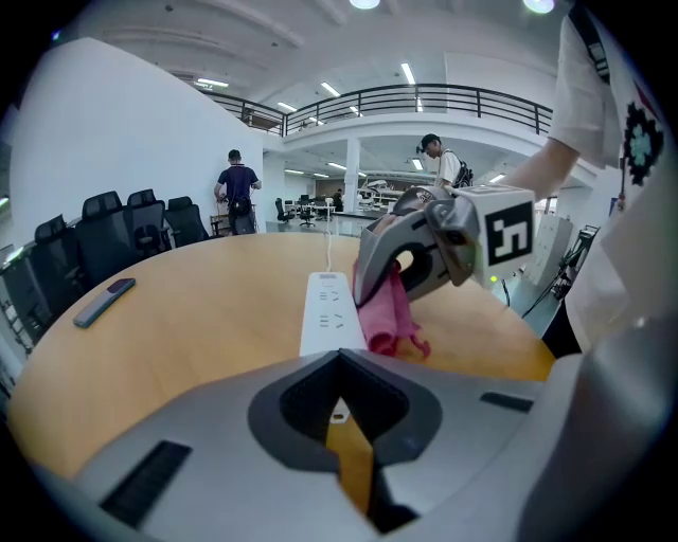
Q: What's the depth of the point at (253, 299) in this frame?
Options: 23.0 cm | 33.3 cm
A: 23.0 cm
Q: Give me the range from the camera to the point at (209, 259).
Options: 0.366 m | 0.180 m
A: 0.366 m
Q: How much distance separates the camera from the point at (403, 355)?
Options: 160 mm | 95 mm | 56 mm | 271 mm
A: 160 mm
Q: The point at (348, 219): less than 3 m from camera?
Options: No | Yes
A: Yes
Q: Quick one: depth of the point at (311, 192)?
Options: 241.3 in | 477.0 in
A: 241.3 in
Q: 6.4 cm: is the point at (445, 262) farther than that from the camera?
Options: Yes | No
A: Yes
